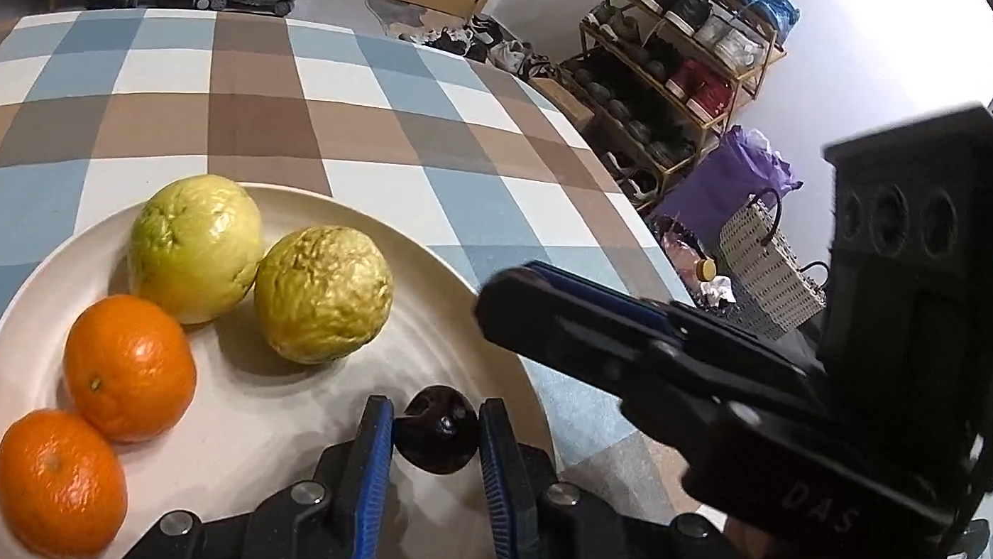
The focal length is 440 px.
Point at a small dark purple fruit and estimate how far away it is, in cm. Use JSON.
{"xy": [437, 431], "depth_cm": 12.6}
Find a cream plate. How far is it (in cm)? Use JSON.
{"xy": [256, 413], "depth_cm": 15.6}
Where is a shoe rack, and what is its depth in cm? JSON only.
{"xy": [682, 44], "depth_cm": 135.5}
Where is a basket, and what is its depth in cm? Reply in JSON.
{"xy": [767, 271], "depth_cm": 90.8}
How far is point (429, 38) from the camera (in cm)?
176.5
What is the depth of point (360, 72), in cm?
35.6
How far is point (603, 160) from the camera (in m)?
1.701
